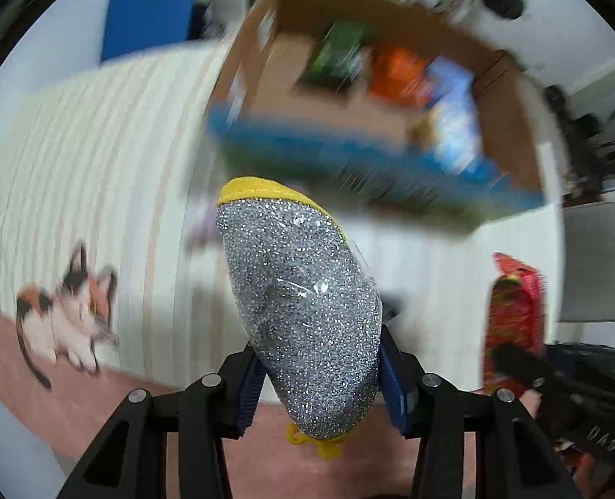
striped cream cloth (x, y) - x=105, y=165
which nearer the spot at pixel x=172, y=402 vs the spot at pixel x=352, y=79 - the spot at pixel x=172, y=402
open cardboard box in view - yes
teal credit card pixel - teal credit card not visible
